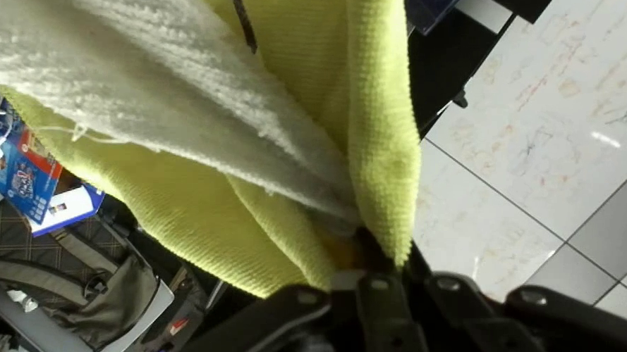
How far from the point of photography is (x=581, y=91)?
2607mm

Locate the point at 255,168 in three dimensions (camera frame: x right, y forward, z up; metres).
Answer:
(-0.017, 0.155, 0.002)

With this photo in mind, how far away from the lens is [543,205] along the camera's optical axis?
107.08 inches

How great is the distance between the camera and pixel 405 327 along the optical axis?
0.102 metres

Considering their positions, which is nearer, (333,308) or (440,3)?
(333,308)

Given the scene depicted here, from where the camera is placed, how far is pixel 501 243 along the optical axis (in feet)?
9.225

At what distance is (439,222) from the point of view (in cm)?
290.4

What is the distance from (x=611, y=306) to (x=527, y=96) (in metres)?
1.155

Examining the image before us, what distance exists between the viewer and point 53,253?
1638mm

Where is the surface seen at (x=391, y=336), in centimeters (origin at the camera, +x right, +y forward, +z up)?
(1.5, 9.8, -3.1)

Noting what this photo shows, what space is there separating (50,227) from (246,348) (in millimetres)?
1104

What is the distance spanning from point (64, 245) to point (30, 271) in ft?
0.417

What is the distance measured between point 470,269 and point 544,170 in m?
0.659

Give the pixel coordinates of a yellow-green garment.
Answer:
[384,97]

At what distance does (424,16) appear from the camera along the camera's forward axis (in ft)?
7.896

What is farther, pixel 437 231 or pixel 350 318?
pixel 437 231

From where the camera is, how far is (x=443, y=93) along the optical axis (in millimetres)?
2449

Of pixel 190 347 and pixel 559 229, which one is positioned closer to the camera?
pixel 190 347

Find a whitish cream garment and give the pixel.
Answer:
(120, 69)
